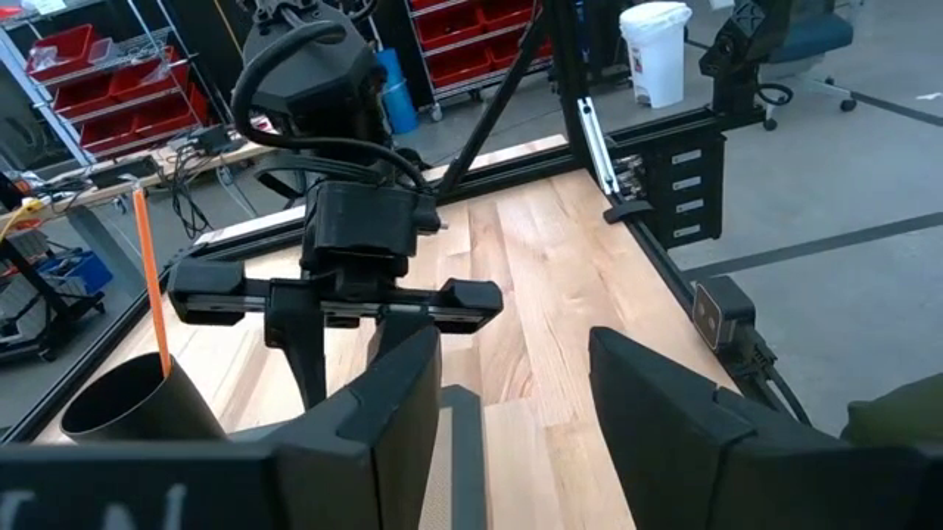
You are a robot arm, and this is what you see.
fingers to the orange straw forward along the gripper's axis - 0.202 m
the orange straw left/right from fingers - 0.229 m left
